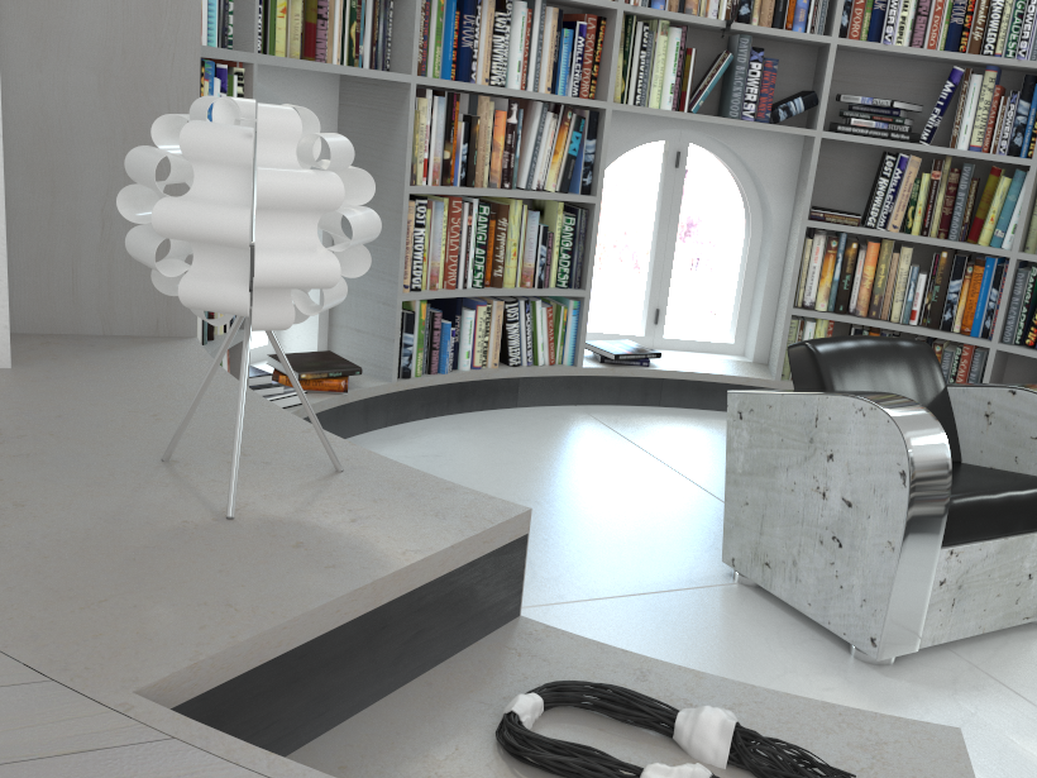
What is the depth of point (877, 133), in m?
4.941
